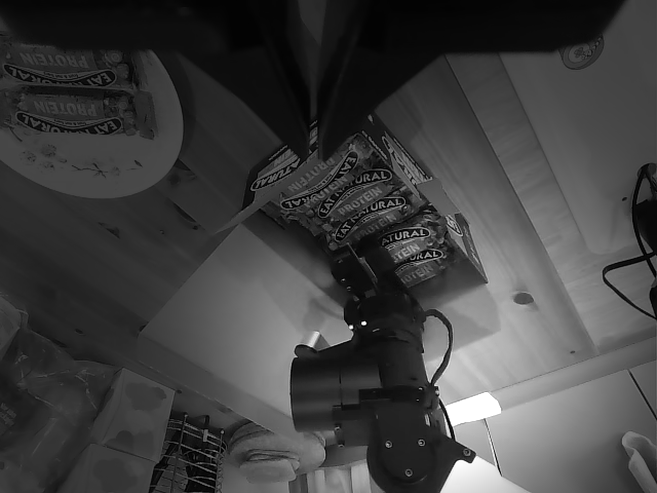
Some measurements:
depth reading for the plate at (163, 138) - 17.5 in
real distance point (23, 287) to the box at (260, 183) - 15.5 in
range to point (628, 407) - 69.4 in
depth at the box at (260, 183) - 17.2 in
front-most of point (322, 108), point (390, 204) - point (322, 108)
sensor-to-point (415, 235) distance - 19.7 in
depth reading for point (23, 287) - 24.1 in
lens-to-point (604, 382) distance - 73.6 in
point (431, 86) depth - 17.2 in
